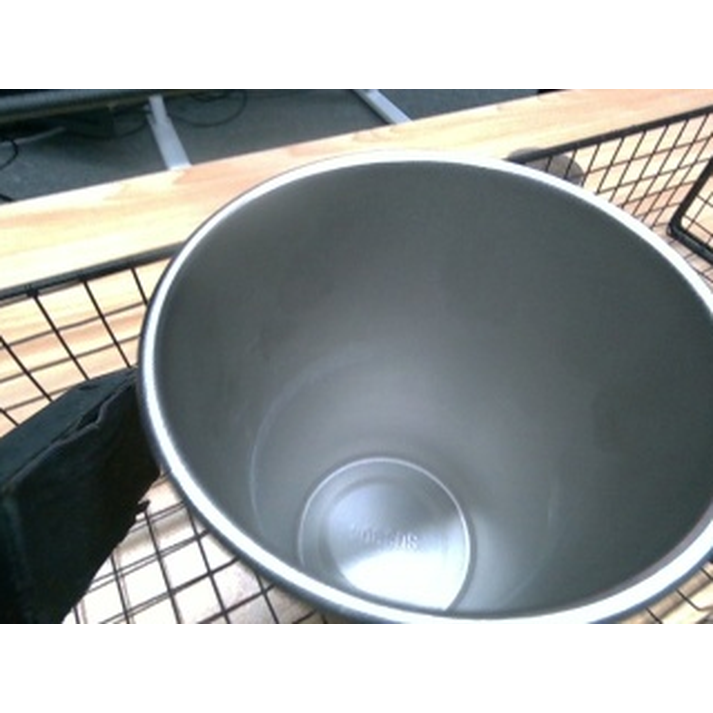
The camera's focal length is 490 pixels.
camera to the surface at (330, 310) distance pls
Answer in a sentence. The surface at (330, 310) sits about 118 millimetres away.
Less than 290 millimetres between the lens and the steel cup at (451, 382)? yes
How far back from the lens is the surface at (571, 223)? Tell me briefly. 92 millimetres, roughly.
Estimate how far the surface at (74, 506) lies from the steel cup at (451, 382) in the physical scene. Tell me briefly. Around 95 millimetres, point to point.
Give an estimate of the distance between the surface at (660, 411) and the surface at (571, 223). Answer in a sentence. I'd say 37 millimetres.
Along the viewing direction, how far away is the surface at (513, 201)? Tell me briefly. 97 millimetres from the camera.
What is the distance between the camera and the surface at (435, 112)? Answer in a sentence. The camera is 1635 millimetres from the surface at (435, 112).
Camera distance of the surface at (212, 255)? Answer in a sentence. The depth is 83 millimetres.
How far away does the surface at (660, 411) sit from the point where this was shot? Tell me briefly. Roughly 79 millimetres from the viewpoint.
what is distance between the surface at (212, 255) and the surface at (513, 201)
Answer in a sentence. It's about 59 millimetres.
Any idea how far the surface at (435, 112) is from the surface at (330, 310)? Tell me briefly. Best guess: 1742 millimetres.
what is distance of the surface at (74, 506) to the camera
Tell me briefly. Close to 64 millimetres.
